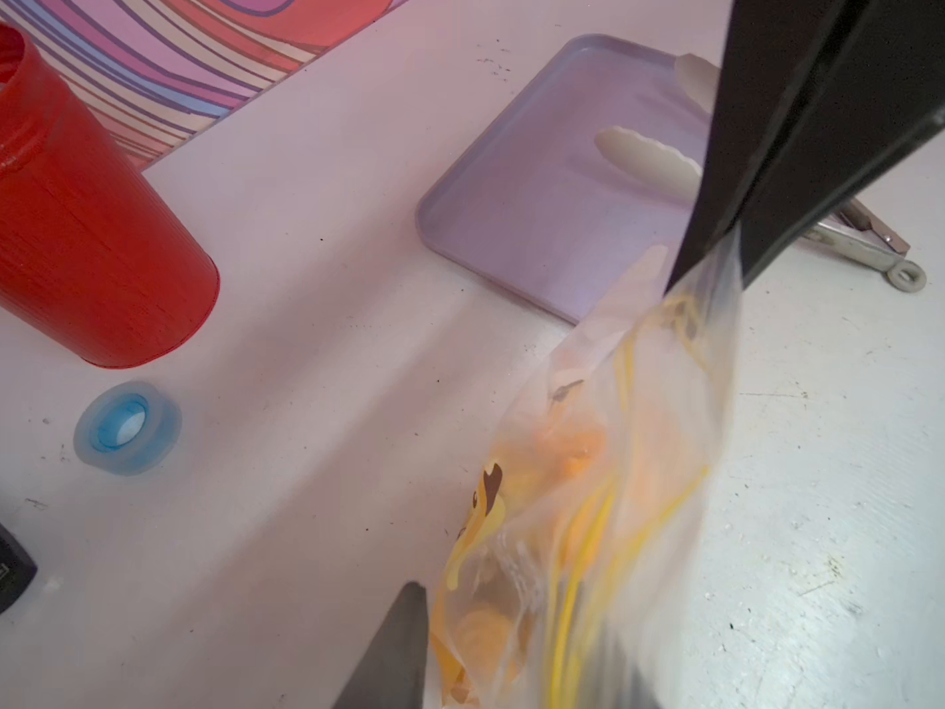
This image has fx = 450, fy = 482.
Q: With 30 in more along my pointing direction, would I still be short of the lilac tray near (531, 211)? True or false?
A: False.
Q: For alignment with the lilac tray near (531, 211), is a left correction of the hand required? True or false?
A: False.
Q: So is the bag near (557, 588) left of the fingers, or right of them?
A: Right.
